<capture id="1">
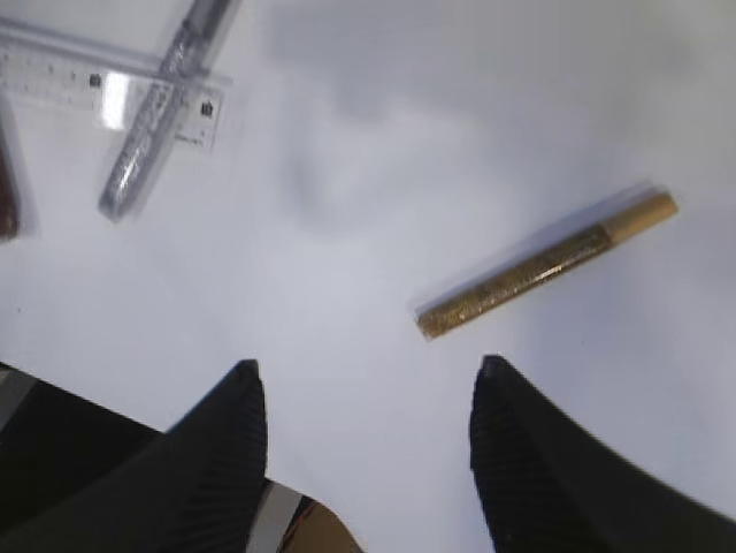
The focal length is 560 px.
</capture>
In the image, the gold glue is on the right.
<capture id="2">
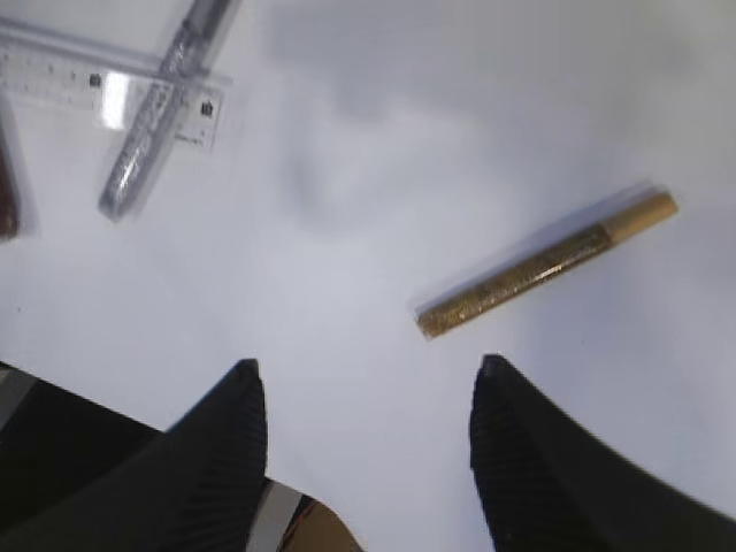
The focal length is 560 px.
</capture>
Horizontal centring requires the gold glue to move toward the left.
